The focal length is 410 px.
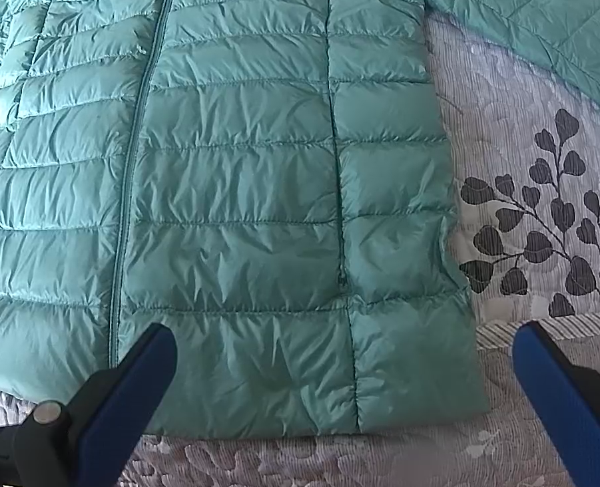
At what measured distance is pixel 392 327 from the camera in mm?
240

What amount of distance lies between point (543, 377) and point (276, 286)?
0.19m

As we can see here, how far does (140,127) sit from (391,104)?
0.19 m

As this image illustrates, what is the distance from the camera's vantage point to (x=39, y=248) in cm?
28.3

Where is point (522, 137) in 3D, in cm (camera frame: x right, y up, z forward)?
(17.0, 8.1, 27.4)

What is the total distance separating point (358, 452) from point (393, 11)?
12.85 inches

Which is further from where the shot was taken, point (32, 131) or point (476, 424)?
point (32, 131)

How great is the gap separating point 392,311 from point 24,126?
35.1 centimetres

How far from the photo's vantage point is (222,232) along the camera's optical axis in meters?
0.27

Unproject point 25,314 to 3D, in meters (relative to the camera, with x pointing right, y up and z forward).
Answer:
(-0.218, -0.058, 0.268)

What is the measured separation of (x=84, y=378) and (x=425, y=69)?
0.33 metres

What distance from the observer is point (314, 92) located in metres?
0.28

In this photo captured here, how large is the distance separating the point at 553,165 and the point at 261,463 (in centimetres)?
30.3

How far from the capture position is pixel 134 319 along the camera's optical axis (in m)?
0.26

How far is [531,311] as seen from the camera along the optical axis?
0.25 metres

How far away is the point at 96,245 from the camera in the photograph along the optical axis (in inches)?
10.91

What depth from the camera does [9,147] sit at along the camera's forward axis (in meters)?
0.30

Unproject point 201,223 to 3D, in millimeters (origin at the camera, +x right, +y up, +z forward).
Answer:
(-66, 13, 270)

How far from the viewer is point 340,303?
25.4 centimetres

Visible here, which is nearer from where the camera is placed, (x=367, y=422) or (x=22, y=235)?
(x=367, y=422)
